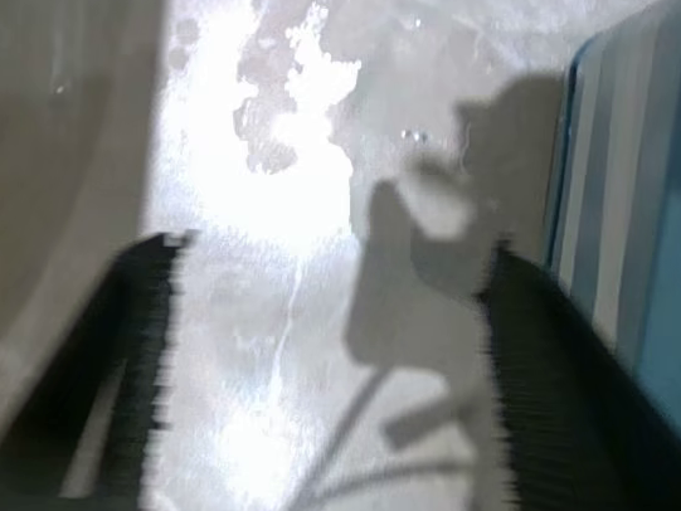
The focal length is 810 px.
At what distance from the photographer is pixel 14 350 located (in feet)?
1.16

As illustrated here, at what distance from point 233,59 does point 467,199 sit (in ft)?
0.36

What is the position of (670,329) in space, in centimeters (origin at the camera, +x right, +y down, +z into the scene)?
(6.9, 1.6, 17.7)

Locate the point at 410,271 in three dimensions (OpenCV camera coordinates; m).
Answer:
(0.028, 0.007, 0.341)

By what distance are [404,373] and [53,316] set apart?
0.516ft

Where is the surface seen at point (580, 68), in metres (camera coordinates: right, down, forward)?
(0.082, -0.064, 0.295)

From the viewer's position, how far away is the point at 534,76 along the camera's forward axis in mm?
329

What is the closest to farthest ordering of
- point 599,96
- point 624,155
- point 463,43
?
1. point 624,155
2. point 599,96
3. point 463,43

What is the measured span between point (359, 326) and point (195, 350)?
72 mm

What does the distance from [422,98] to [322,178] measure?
50 mm

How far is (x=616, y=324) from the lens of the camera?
0.20 metres

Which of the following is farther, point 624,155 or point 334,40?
point 334,40

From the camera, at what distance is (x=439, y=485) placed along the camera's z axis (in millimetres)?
352

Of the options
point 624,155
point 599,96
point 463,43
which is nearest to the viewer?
point 624,155

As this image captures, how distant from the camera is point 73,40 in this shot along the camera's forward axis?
0.34 m

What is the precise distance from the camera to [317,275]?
343mm

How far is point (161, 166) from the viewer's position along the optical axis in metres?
0.34

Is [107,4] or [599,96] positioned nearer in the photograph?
[599,96]

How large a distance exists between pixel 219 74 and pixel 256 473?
0.17 meters

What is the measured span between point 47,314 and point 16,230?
0.04 meters

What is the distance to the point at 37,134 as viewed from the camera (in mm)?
341

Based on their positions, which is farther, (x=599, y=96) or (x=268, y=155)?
(x=268, y=155)

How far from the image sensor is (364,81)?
332 millimetres
